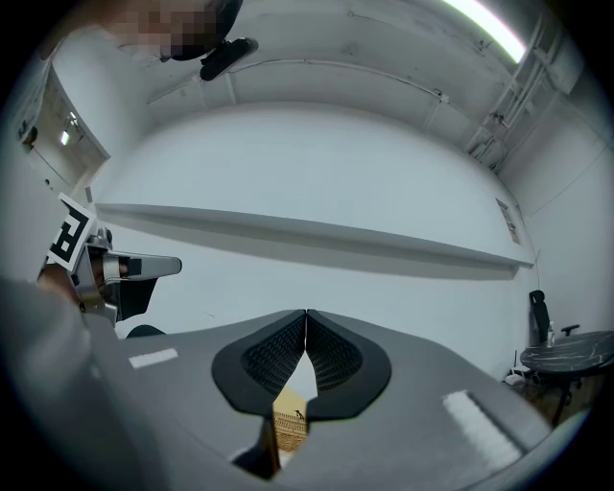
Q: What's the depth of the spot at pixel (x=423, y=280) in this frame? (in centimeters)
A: Around 67.8cm.
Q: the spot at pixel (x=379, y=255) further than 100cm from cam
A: no
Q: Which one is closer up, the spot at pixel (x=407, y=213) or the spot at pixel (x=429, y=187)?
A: Going with the spot at pixel (x=407, y=213).
